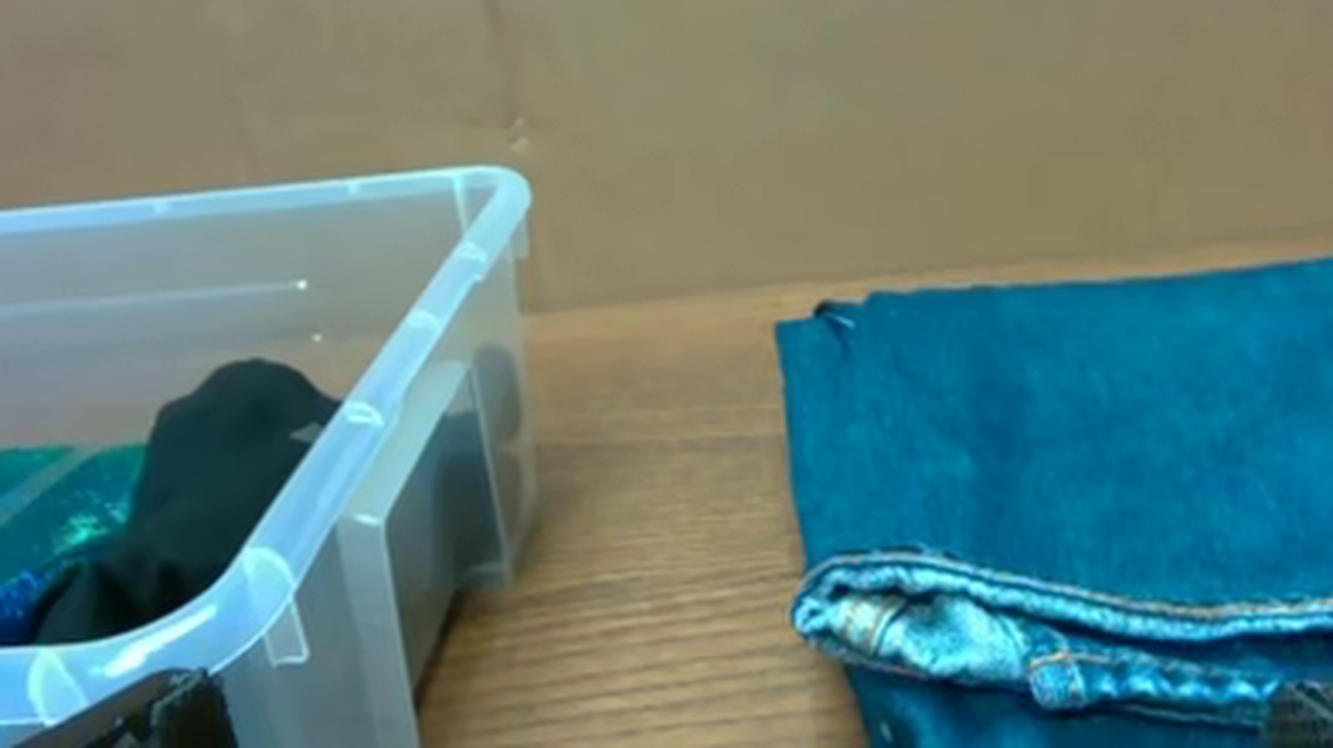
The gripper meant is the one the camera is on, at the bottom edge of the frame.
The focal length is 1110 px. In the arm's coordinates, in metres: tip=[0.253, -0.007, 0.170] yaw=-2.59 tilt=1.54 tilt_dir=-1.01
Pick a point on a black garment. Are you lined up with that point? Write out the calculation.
Black garment: pixel (243, 423)
Where the gripper would land if lowered straight down: below the picture
Error right in the picture ≈ -0.194 m
Error up in the picture ≈ 0.267 m
Picture right, in the arm's axes = (cos(yaw), sin(yaw)) = (cos(-2.59), sin(-2.59)) = (-0.852, -0.524)
Picture up, in the arm's axes = (-sin(yaw), cos(yaw)) = (0.524, -0.852)
Move = error right * picture right + error up * picture up = -0.194 * (-0.852, -0.524) + 0.267 * (0.524, -0.852) = (0.305, -0.126) m
New position = tip + move = (0.253, -0.007) + (0.305, -0.126) = (0.558, -0.133) m
Distance to move = sqrt(0.305^2 + (-0.126)^2) = 0.330 m
Lined up (within 0.02 m)? 0.330 >= 0.02, so no
